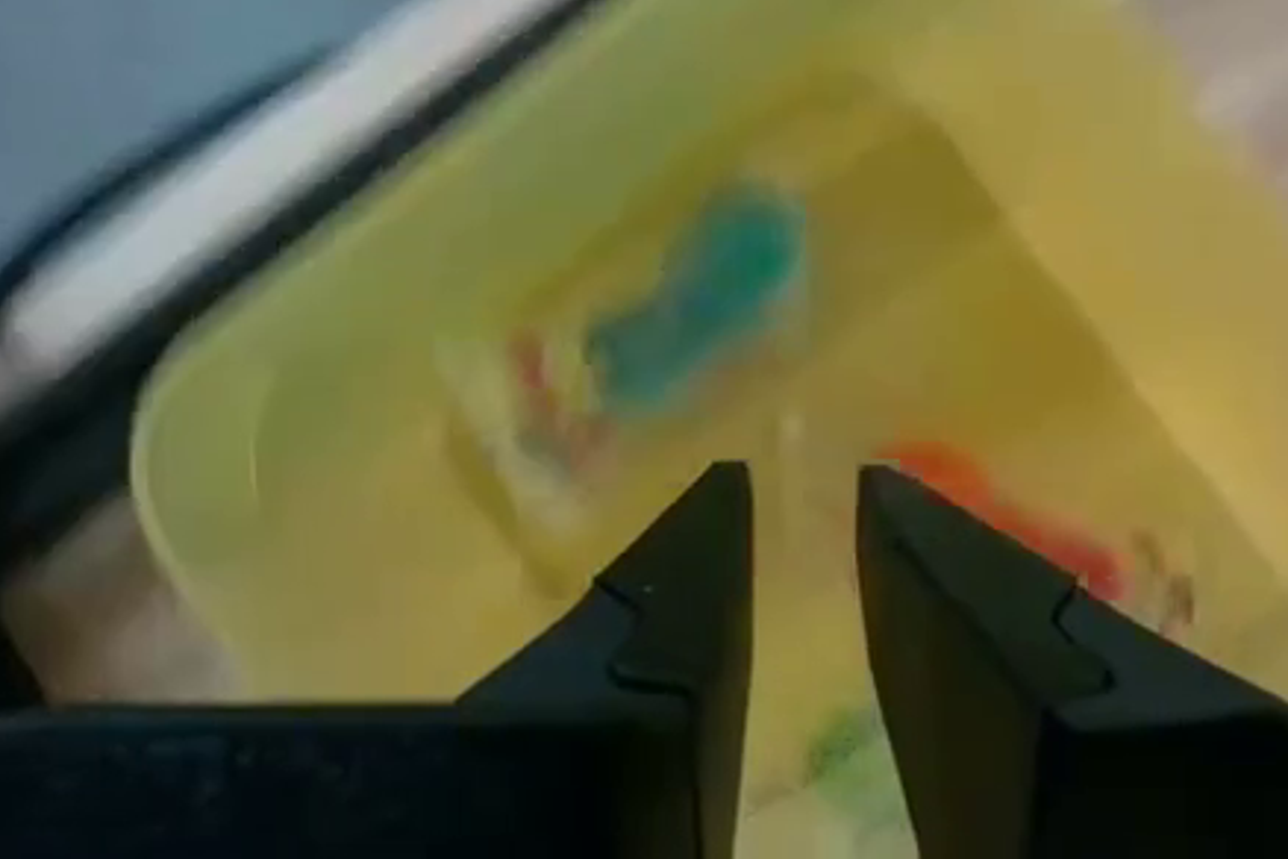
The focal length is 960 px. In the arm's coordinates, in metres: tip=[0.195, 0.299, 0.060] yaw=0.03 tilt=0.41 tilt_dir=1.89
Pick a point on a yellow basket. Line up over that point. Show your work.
Yellow basket: pixel (1068, 316)
Where the gripper would land: (821, 460)
Error right in the picture ≈ 0.044 m
Error up in the picture ≈ 0.026 m
Picture right, in the arm's axes = (cos(yaw), sin(yaw)) = (cos(0.03), sin(0.03)) = (1.000, 0.030)
Picture up, in the arm's axes = (-sin(yaw), cos(yaw)) = (-0.030, 1.000)
Move = error right × picture right + error up × picture up = 0.044 × (1.000, 0.030) + 0.026 × (-0.030, 1.000) = (0.043, 0.027) m
Target = tip + move = (0.195, 0.299) + (0.043, 0.027) = (0.238, 0.326) m
Distance to move = √(0.043² + 0.027²) = 0.051 m
Lined up before moving (within 0.02 m)? 0.051 ≥ 0.02, so no
